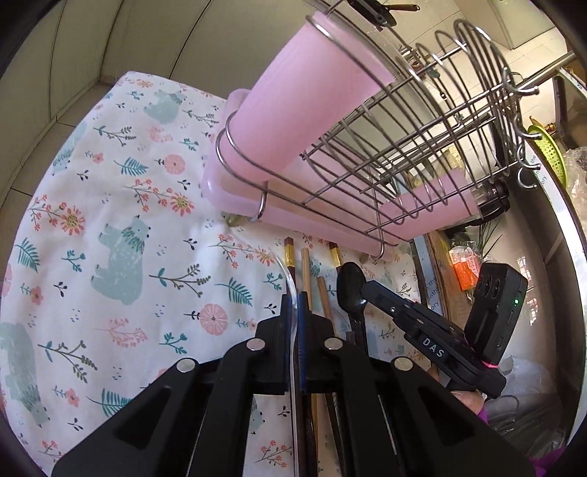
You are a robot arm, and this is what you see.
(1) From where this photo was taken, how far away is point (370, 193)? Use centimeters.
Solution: 30.2
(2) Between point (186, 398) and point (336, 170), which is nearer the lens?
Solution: point (186, 398)
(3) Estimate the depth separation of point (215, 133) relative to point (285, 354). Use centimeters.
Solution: 13.5
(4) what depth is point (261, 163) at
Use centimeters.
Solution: 15.3
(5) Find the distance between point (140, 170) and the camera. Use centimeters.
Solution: 14.7
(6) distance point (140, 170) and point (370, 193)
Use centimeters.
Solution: 28.0
